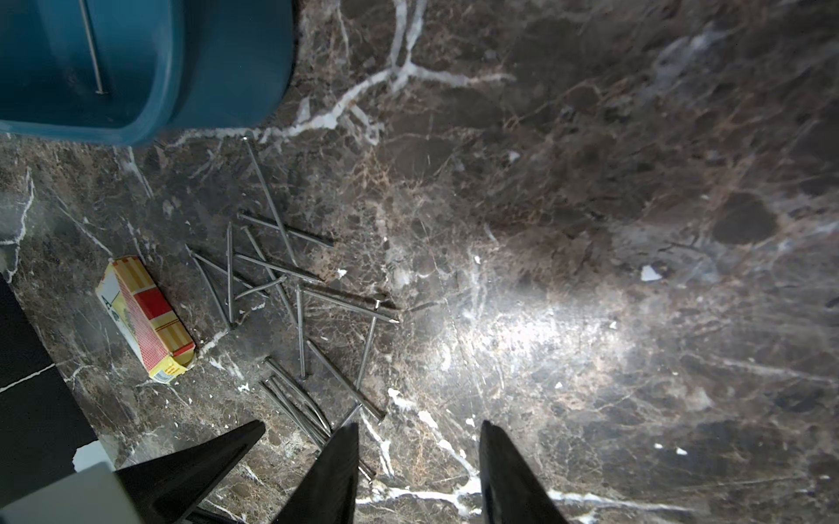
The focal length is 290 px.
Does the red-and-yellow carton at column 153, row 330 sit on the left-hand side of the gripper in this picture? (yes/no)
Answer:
yes
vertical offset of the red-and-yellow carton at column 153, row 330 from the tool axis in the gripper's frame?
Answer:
7.1 centimeters down.
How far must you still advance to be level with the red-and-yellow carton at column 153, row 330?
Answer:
About 14.3 centimeters.
